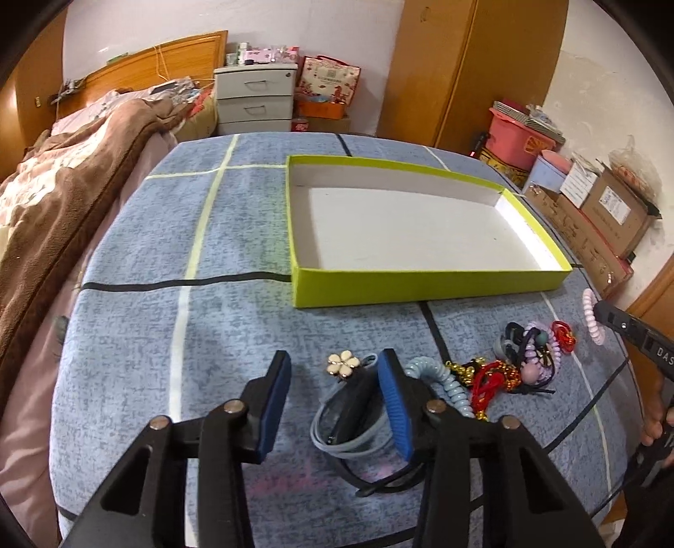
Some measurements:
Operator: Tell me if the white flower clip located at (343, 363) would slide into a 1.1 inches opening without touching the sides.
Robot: yes
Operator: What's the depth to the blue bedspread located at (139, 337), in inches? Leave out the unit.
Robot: 4.7
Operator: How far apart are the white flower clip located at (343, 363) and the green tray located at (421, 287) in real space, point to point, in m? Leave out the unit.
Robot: 0.067
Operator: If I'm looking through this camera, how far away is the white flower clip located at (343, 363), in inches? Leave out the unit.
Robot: 5.0
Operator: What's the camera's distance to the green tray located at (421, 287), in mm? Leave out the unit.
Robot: 153
